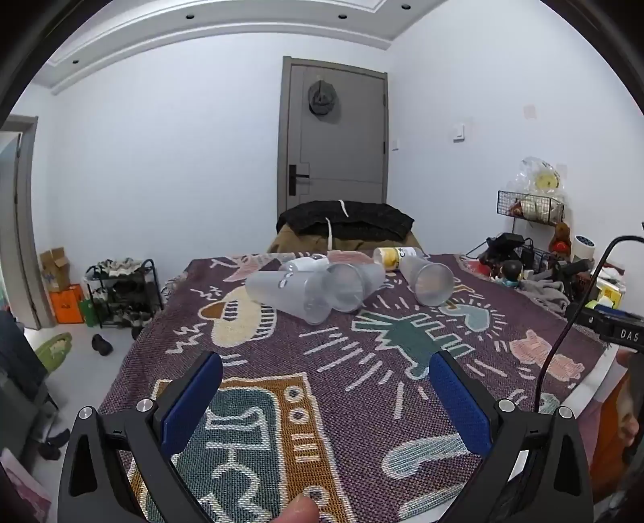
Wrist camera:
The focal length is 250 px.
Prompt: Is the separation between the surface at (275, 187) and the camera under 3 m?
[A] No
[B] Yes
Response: B

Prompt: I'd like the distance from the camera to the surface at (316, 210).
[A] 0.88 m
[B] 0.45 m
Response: A

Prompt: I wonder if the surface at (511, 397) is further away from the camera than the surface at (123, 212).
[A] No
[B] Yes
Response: A

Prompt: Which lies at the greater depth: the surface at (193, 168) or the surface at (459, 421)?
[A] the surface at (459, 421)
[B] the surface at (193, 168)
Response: B

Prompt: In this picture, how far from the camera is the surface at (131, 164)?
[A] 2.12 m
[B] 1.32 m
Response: B

